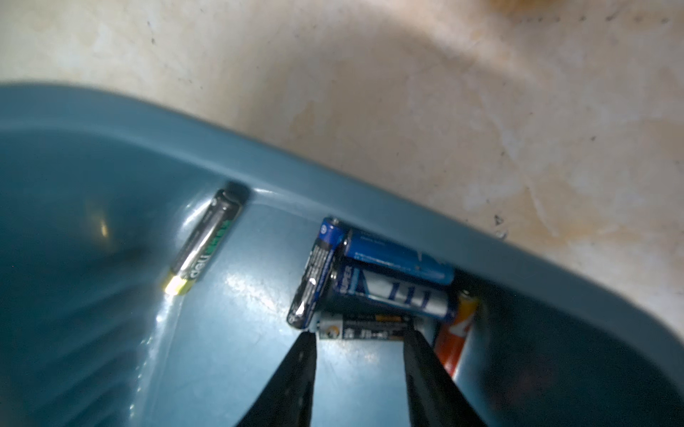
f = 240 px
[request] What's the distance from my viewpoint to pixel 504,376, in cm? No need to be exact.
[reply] 9 centimeters.
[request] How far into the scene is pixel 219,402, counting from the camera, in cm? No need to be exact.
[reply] 11 centimeters.
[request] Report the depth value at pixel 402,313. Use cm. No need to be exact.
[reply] 10 centimeters.
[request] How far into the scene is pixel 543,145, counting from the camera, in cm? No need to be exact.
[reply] 9 centimeters.
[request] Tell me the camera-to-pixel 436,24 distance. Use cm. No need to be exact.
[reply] 9 centimeters.
